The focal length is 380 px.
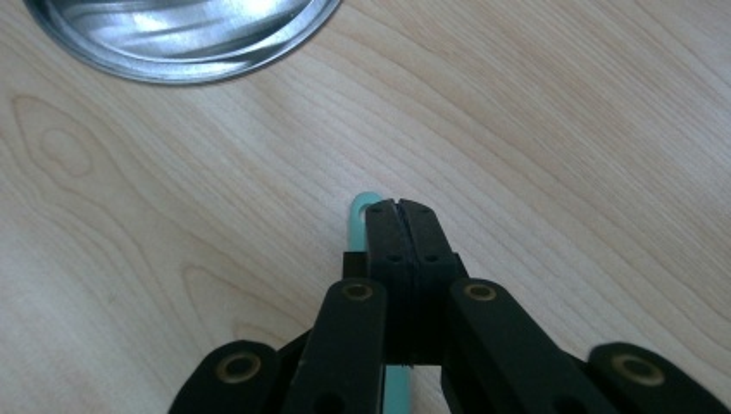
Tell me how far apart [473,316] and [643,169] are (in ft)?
0.438

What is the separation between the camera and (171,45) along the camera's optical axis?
0.151m

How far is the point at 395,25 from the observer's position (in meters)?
0.161

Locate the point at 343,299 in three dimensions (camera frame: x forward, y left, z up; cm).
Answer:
(7.0, 0.4, -1.7)

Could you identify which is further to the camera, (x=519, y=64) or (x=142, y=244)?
(x=519, y=64)

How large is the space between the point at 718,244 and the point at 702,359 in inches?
1.78

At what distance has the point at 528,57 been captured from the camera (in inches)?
6.34

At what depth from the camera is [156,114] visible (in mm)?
147

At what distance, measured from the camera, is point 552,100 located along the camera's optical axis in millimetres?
157

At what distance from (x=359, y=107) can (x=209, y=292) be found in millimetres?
90

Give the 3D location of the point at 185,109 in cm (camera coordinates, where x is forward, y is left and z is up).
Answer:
(14.8, 7.1, 3.9)

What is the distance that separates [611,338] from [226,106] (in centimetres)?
17.1

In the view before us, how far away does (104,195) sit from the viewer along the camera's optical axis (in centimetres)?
13.9

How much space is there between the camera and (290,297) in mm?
134

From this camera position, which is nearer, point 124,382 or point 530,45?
point 124,382

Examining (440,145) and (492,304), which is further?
(440,145)

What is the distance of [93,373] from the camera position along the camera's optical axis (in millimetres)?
125
